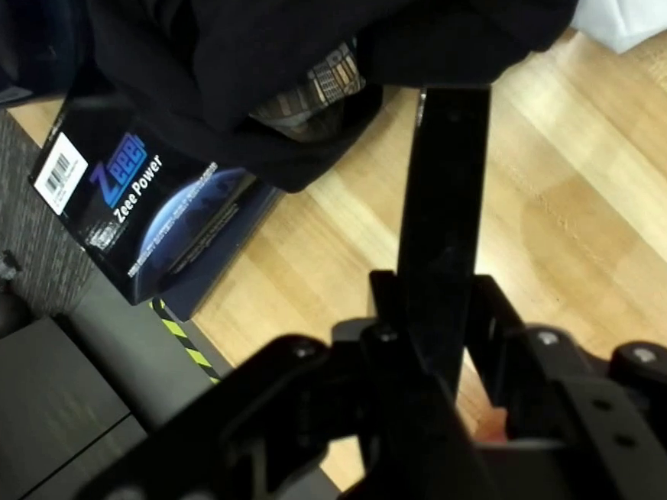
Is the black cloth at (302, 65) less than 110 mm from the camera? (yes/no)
no
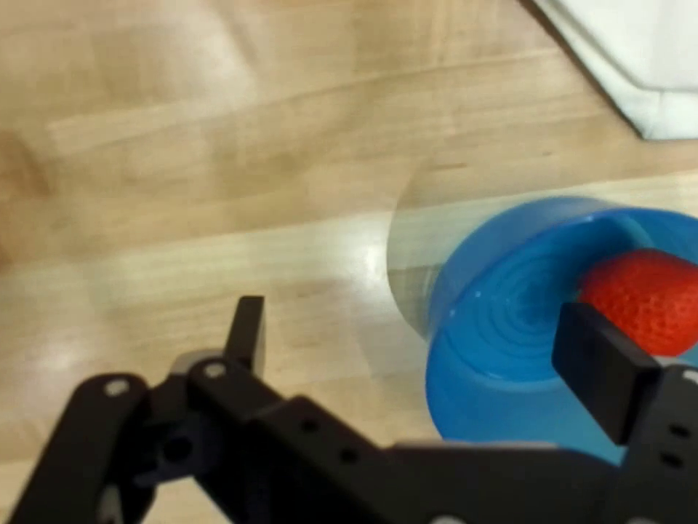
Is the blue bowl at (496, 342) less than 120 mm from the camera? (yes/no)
no
